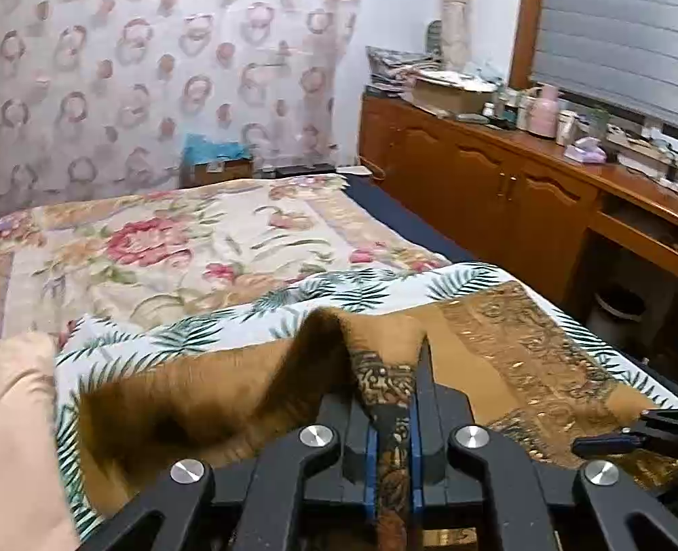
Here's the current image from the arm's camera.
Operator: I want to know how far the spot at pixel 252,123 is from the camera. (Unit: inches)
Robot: About 76.5 in.
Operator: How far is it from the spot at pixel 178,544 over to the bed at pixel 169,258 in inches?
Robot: About 40.4 in.
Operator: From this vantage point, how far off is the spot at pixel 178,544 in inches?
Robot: About 2.1 in.
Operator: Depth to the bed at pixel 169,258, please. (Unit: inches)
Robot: About 39.3 in.
